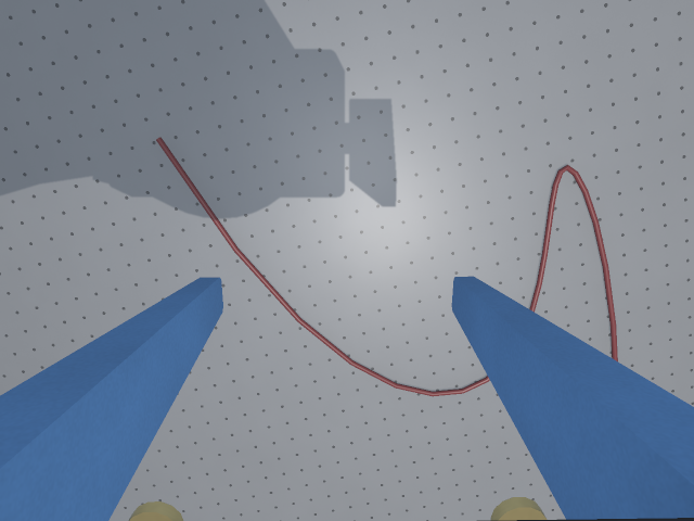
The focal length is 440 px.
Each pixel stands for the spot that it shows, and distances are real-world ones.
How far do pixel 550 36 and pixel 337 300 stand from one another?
0.190m

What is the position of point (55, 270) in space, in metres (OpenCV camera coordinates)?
(-0.176, 0.006, 0.267)

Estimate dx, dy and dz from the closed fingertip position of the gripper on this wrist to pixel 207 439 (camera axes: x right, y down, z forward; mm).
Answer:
(-91, 109, 144)

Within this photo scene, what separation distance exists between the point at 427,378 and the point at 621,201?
0.160m

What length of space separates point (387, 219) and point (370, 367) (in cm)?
9.7

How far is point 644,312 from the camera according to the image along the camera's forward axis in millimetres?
281

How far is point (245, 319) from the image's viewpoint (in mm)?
277

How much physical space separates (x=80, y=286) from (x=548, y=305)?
290 mm

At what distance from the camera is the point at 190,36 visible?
236 millimetres

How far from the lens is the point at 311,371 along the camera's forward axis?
287mm

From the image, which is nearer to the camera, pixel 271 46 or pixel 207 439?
pixel 271 46

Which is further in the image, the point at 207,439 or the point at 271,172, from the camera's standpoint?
the point at 207,439

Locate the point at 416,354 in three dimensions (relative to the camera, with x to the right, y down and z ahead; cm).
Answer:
(4.5, 6.1, 28.6)

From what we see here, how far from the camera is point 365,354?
285mm

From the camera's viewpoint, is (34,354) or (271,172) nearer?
(271,172)

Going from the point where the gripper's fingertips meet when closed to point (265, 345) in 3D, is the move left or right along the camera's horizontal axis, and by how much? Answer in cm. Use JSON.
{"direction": "left", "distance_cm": 4.9}

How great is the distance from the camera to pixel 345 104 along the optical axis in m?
0.246

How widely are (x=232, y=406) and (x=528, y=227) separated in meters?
0.221

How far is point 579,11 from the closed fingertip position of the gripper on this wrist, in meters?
0.210

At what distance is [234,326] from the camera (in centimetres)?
27.8

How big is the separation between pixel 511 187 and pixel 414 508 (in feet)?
0.765

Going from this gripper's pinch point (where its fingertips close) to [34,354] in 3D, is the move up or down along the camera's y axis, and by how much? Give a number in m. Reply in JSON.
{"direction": "down", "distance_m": 0.048}

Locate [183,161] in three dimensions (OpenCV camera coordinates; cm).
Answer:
(-9.3, -5.7, 25.2)

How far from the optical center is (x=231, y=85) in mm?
242

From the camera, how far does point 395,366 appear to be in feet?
0.943
